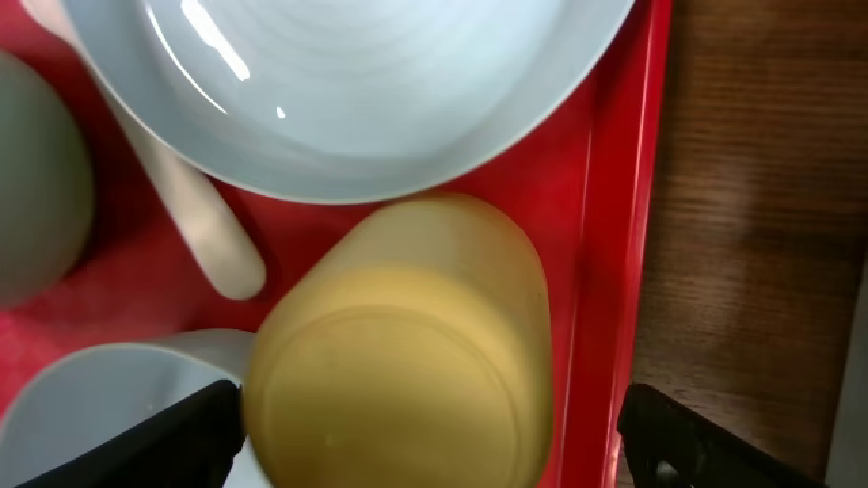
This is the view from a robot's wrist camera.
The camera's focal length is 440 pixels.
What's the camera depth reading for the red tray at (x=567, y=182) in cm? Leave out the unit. 14.6
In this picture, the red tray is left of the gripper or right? right
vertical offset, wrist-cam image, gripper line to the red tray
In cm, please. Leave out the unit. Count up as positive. 2.9
